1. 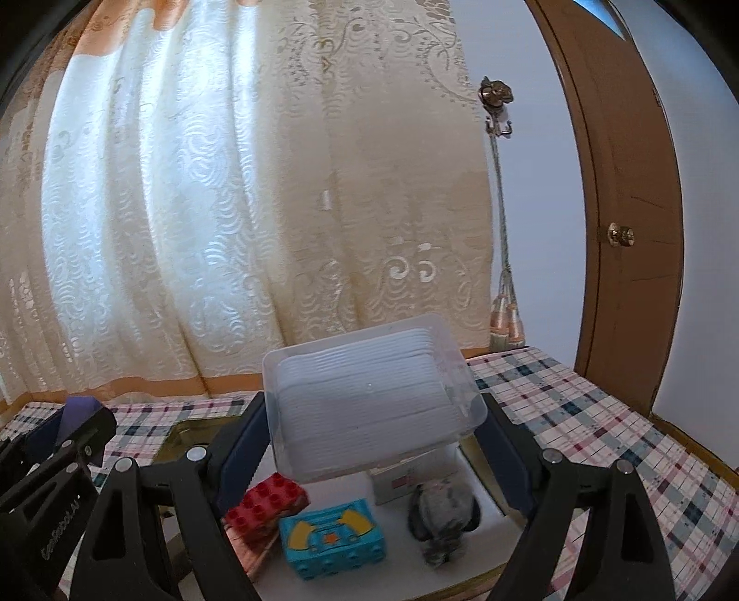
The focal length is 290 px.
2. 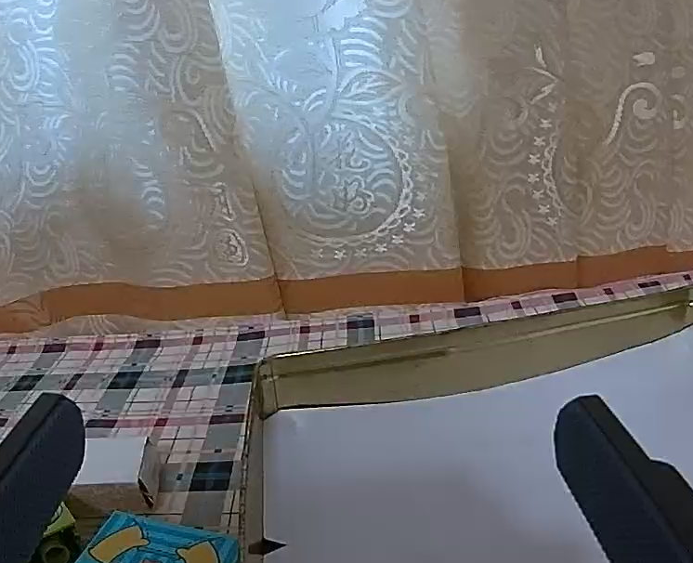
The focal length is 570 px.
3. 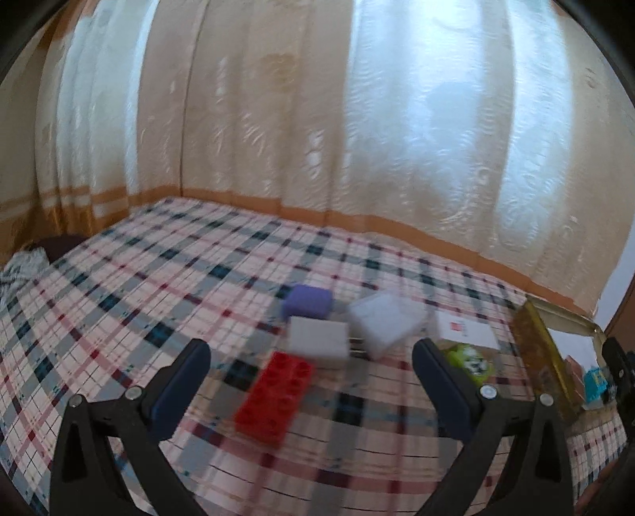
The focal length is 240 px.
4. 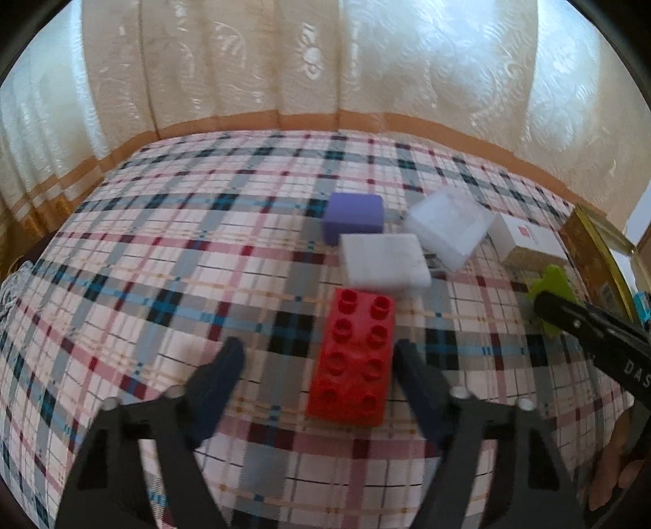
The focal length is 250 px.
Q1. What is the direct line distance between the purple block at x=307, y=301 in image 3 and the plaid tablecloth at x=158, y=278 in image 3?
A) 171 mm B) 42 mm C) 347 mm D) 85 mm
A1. A

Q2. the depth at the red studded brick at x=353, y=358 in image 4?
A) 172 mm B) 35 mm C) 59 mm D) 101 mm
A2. D

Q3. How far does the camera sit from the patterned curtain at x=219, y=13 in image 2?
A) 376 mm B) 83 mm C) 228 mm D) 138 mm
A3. A

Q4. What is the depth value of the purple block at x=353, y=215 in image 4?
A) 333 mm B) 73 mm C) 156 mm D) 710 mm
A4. C

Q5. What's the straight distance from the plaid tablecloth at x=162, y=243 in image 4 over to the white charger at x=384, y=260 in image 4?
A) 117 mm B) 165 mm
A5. B

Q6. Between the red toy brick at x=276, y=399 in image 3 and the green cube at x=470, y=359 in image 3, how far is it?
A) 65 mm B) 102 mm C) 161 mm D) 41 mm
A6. C

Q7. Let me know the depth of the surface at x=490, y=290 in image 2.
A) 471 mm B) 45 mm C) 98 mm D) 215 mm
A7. A

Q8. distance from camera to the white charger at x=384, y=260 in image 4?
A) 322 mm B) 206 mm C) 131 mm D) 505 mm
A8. C

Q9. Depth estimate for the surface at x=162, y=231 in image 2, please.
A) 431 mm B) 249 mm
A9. A

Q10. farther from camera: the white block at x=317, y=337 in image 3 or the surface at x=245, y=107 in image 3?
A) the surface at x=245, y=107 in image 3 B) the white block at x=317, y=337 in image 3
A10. A

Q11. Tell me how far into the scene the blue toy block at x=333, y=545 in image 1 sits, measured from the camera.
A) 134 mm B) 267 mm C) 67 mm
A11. A

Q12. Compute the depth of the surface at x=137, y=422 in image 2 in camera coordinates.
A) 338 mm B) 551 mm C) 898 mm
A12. A

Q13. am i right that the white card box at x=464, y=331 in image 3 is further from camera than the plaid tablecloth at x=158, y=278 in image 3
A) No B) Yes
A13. A

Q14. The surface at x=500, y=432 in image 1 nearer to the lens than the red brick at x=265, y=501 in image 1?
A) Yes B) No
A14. A

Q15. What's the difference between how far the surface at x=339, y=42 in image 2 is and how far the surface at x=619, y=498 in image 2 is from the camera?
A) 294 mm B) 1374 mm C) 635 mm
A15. A

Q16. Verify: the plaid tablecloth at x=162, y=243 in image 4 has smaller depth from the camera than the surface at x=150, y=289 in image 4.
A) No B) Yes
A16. A

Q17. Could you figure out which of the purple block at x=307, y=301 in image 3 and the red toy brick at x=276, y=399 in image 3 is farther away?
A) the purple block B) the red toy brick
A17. A

